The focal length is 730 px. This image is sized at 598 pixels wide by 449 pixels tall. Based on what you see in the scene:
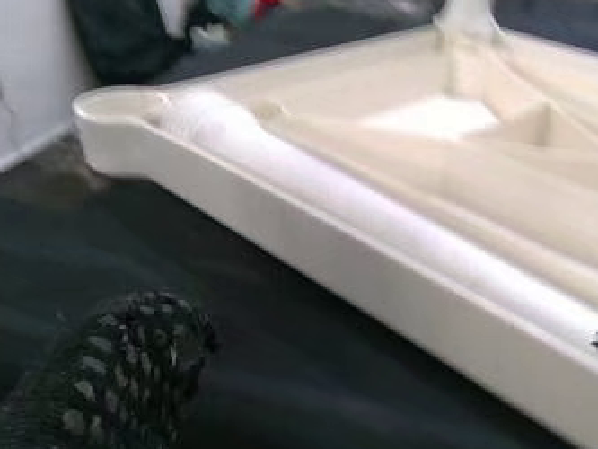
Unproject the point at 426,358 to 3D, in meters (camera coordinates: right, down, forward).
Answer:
(0.046, 0.048, 0.255)

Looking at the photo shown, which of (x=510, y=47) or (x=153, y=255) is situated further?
(x=510, y=47)

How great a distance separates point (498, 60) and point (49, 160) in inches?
12.18

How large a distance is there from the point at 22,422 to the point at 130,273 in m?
0.24

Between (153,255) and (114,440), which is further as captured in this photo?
(153,255)

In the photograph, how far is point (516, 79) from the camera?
1.614 feet

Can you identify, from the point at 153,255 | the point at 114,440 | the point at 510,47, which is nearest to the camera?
the point at 114,440

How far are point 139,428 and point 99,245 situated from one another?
0.26m

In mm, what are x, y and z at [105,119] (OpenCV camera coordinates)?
(-93, -50, 360)

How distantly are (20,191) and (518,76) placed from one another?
328 mm

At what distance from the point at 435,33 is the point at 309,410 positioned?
14.52 inches

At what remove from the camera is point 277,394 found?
0.801 ft

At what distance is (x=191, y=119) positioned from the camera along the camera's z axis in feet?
1.15

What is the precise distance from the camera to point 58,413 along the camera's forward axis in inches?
2.66

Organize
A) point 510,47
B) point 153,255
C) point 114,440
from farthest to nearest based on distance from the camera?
point 510,47 → point 153,255 → point 114,440

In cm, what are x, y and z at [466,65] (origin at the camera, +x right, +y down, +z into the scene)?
(12.0, -11.3, 51.9)

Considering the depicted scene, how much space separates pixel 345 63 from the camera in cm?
46.3

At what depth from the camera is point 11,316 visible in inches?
11.66

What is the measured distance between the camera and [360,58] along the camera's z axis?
1.549 ft

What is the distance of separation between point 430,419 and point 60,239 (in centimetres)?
19.3

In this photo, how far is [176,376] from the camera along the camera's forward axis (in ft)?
0.30

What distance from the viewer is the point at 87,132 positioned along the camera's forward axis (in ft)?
1.20
